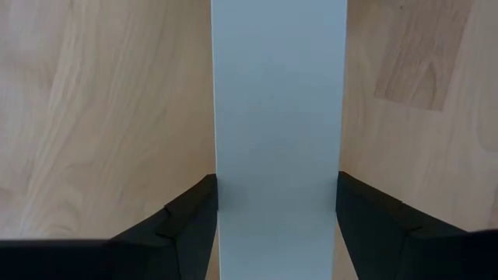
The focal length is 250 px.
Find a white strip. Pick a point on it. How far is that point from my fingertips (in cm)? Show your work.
Where the fingertips would meet: at (274, 186), depth ≈ 11.0 cm
White strip: at (278, 37), depth ≈ 9.4 cm
Forward = object depth - fingertip depth = 9.4 - 11.0 = -1.6 cm
Right of the fingertips ≈ 0.0 cm
Down from the fingertips ≈ -5.8 cm
Distance = √(forward² + right² + down²) = √((-1.6)² + 0.0² + (-5.8)²) = 6.0 cm
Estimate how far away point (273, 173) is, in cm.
10.2
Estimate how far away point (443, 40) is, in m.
0.158
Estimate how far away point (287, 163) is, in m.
0.101
